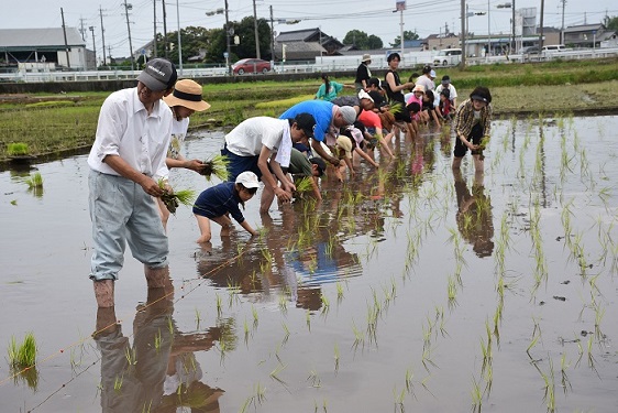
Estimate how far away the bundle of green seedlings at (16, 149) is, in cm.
1301.6
